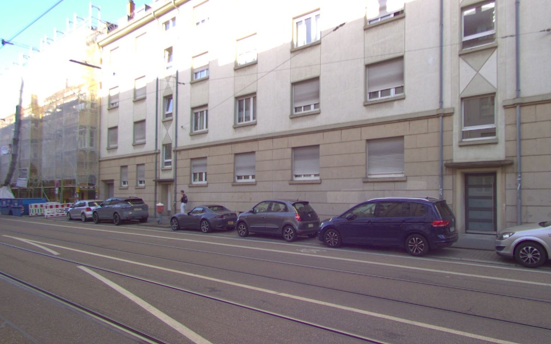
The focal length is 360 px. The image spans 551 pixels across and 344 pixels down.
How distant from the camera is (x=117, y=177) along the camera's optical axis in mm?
29643

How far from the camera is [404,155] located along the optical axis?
14477 mm

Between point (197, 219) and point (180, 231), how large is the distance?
1.77 metres

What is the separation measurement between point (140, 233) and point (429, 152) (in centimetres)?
1278

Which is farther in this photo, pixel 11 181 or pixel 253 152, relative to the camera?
pixel 11 181

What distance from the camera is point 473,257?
32.1 feet

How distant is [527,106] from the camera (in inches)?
466

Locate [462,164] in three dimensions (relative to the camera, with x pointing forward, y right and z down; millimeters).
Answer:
(12695, 6678, -282)

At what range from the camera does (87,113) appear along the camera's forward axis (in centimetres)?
3201

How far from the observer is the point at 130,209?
21559mm

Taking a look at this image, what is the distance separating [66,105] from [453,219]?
32844 mm

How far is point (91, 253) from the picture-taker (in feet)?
32.4

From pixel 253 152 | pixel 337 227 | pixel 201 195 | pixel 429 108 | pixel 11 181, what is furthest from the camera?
pixel 11 181

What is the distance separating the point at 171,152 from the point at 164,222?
4704 mm

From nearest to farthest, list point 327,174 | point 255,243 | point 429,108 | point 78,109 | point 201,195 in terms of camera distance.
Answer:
1. point 255,243
2. point 429,108
3. point 327,174
4. point 201,195
5. point 78,109

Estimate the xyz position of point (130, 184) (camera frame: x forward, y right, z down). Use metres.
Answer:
(28.38, -11.15, 0.94)

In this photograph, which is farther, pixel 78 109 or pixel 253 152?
pixel 78 109

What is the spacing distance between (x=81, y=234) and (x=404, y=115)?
1430 centimetres

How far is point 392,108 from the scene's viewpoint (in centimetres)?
1494

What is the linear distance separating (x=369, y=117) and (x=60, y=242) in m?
12.7

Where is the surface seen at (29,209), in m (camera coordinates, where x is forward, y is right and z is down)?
(31.07, -20.55, 3.07)

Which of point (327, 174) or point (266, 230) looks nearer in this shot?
point (266, 230)

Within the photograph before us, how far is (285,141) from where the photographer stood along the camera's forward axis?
729 inches
